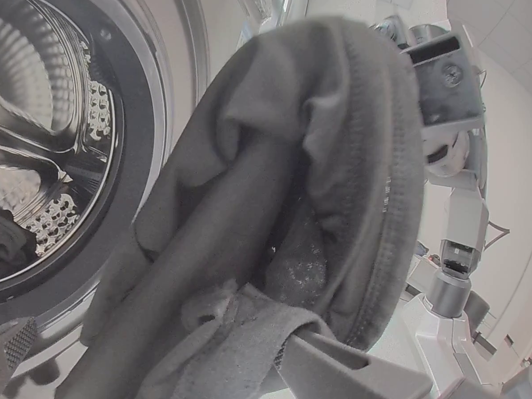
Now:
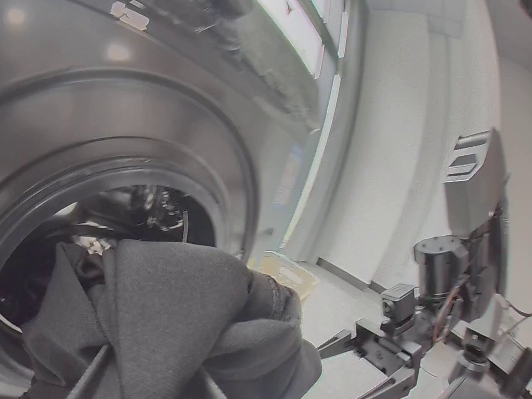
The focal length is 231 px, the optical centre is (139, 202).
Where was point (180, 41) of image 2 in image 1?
out of view
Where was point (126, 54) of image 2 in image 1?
out of view
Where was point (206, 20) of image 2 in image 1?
out of view
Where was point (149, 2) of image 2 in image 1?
out of view
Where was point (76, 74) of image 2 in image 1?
out of view
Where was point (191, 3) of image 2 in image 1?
out of view
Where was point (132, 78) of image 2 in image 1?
out of view
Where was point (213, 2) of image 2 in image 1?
out of view
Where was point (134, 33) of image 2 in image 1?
out of view
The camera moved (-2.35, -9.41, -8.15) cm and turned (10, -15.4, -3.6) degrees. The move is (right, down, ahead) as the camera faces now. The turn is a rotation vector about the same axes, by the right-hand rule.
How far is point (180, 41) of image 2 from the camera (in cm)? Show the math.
In image 1: out of view, so can't triangulate
Estimated depth ≈ 15.4 cm
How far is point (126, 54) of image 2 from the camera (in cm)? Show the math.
In image 1: out of view, so can't triangulate
Estimated depth ≈ 14.2 cm
